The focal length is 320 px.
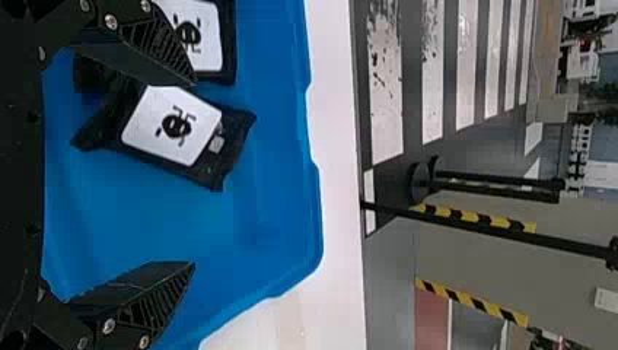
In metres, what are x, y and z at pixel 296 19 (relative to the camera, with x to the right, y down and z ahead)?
(-0.012, -0.146, 0.298)

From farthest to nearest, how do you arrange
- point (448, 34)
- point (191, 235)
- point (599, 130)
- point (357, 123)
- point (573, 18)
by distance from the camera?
1. point (599, 130)
2. point (573, 18)
3. point (448, 34)
4. point (357, 123)
5. point (191, 235)

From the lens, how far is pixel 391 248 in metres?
2.27

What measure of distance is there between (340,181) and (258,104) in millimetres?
202

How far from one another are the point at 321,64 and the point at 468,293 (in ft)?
8.06

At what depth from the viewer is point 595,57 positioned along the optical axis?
697.6 centimetres

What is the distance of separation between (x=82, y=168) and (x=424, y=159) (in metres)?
2.58

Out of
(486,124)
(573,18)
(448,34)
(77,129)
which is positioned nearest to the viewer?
(77,129)

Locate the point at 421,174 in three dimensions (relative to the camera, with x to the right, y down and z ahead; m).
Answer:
(0.882, 0.003, 2.468)

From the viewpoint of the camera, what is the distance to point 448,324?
3320 mm

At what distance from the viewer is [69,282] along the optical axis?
0.23m

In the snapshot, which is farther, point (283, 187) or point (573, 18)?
point (573, 18)

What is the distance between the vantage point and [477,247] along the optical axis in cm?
221.7

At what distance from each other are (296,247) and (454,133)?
3006 mm

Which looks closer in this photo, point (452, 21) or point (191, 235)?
point (191, 235)

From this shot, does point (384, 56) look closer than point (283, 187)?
No

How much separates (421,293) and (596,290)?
1212 millimetres

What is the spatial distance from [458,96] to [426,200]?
1.13 metres

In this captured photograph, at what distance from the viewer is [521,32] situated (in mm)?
4553

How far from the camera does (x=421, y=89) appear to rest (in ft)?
7.82

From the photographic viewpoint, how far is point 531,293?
2044mm

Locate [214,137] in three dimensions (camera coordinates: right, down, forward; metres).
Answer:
(-0.089, -0.034, 0.297)

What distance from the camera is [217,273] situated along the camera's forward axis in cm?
32.2
